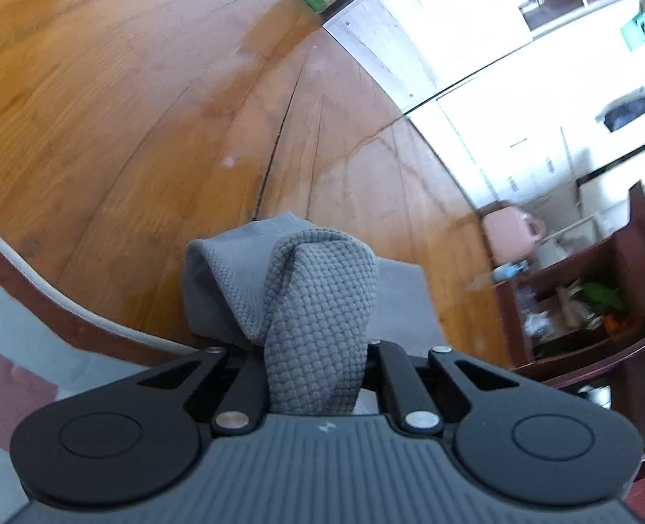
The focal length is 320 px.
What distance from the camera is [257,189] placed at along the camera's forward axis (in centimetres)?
35.5

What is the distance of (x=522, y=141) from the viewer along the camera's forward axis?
1.144 m

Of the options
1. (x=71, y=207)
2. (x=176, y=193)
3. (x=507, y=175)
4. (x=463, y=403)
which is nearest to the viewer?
(x=463, y=403)

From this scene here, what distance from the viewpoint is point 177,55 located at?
33.0cm

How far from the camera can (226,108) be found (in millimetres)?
366

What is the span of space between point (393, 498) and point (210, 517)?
0.103 ft

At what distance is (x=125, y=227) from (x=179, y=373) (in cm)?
17.9

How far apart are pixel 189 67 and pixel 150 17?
123 millimetres

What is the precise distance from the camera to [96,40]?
0.754ft

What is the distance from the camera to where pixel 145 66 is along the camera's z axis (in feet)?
0.922

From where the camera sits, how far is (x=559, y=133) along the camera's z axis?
41.64 inches

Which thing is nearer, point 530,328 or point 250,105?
point 250,105

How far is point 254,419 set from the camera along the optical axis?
0.210ft

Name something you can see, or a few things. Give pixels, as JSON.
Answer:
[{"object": "grey garment", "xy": [317, 295]}]

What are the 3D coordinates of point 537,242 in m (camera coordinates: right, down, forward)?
(0.947, -0.091, 1.201)

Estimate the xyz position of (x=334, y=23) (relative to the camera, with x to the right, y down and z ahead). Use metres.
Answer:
(0.039, -0.832, 0.902)

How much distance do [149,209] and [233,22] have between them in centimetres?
48.0
